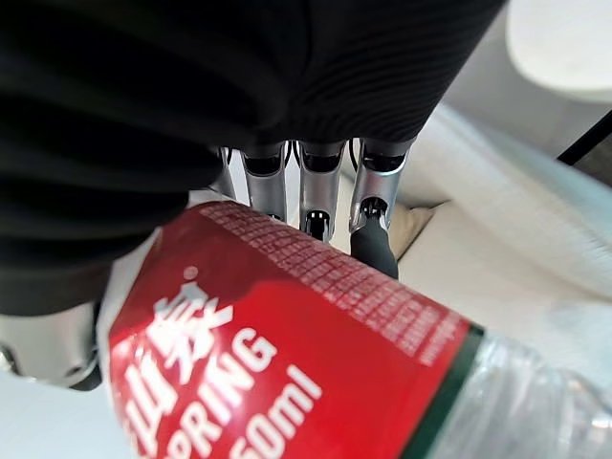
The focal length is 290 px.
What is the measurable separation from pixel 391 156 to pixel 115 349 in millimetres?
104

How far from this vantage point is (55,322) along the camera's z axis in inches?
2.62

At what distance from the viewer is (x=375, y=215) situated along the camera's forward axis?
13.8 cm

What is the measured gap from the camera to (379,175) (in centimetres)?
12.0

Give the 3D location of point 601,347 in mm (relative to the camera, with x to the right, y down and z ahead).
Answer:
(365, 127, 339)

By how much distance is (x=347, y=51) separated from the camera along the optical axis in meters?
0.050

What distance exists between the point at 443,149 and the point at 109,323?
42.1 cm

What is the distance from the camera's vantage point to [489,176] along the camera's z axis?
34.0cm

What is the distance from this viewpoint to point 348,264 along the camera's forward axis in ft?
0.256

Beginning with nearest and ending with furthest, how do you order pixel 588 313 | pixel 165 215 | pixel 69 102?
pixel 69 102 < pixel 165 215 < pixel 588 313

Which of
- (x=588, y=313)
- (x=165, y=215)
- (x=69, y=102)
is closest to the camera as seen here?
(x=69, y=102)

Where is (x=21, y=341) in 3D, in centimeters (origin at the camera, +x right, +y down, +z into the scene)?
(-6.6, 2.4, 6.8)

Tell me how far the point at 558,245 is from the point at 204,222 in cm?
37.2

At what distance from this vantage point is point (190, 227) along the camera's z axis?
8.5 cm

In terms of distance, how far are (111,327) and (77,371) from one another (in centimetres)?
1.9

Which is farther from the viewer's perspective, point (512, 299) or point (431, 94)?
point (512, 299)

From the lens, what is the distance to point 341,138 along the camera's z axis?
0.254 feet

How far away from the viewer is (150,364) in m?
0.066

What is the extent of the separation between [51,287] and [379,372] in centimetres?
6.7

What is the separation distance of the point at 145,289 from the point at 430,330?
6.9 centimetres

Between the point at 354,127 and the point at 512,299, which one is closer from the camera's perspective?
the point at 354,127

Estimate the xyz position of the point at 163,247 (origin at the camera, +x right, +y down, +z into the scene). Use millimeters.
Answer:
(-38, 1, 81)
